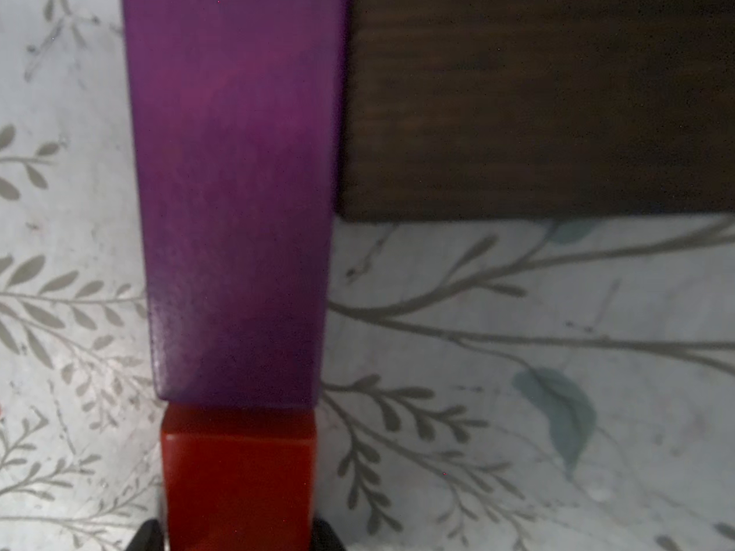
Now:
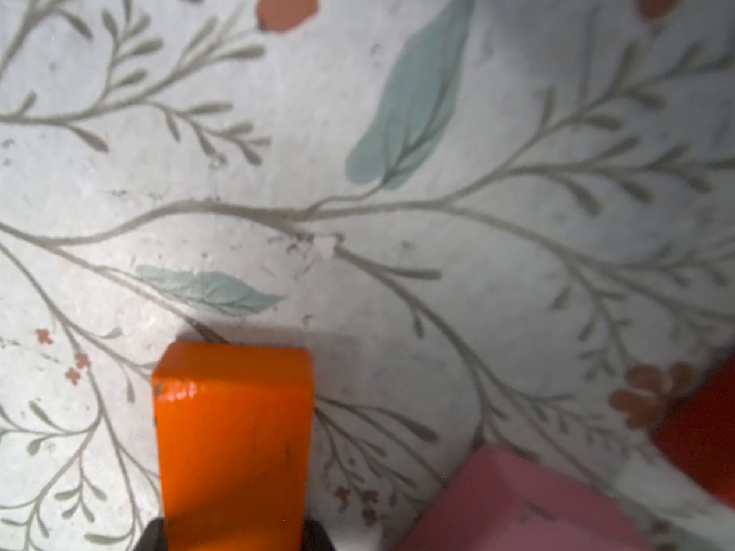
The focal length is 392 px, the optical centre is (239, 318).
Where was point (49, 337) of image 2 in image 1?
out of view
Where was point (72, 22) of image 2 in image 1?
out of view
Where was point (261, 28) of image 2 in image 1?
out of view
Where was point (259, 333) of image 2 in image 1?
out of view
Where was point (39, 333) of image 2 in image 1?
out of view
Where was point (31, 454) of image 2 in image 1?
out of view
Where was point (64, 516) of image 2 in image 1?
out of view
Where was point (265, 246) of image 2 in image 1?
out of view
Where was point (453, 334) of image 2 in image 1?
out of view
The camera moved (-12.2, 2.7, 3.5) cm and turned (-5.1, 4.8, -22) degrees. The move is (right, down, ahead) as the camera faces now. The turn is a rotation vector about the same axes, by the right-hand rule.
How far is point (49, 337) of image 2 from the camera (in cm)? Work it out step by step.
Match in image 1: out of view, so can't triangulate
Estimated depth ≈ 8.6 cm
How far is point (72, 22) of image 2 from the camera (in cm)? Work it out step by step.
Match in image 1: out of view, so can't triangulate
Estimated depth ≈ 6.3 cm
